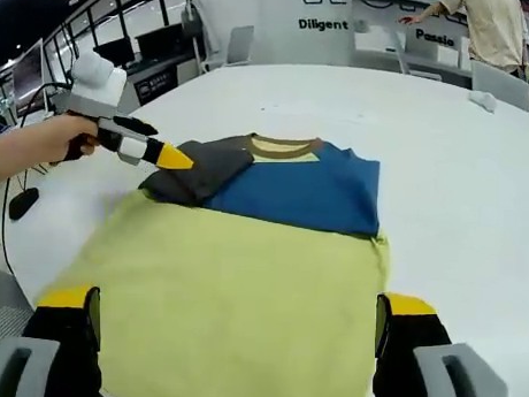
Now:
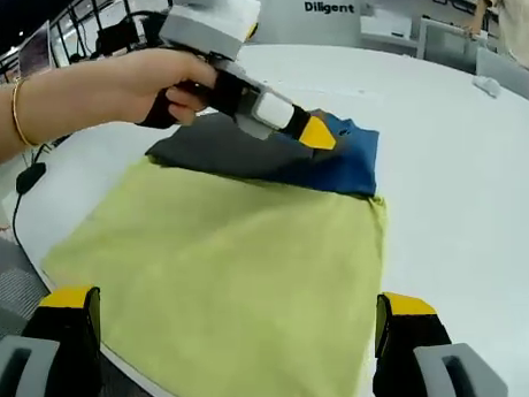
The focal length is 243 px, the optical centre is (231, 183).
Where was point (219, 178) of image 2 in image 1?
[215, 216]
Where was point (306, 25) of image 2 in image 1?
[301, 43]
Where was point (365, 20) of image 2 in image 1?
[359, 36]
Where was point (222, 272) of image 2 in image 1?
[221, 318]
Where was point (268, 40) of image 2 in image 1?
[261, 60]
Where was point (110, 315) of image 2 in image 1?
[109, 358]
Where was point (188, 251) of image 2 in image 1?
[185, 295]
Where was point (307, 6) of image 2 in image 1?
[301, 23]
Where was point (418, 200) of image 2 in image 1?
[419, 234]
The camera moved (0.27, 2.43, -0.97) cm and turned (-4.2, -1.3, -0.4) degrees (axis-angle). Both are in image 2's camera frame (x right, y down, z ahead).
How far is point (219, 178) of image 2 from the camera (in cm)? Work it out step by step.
Same point in image 1: (215, 216)
Lens distortion: small
Corrected for the turn = (215, 216) rotated by (4.2, 1.3, 0.4) degrees = (220, 198)
Shift in y = 198 - 178 = 20 px
Pixels from centre = 198 - 183 = 15 px
Depth = (focal length * move down - pixels from centre * move ahead) / shift = (243 * 2.43 - 15 * (-0.97)) / 20 = (590.49 - (-14.55)) / 20 = 605.04 / 20 = 30.3 cm
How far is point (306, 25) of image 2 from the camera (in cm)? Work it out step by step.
Same point in image 1: (301, 43)
Lens distortion: too large to triangulate
Estimated depth ~ 213.1 cm
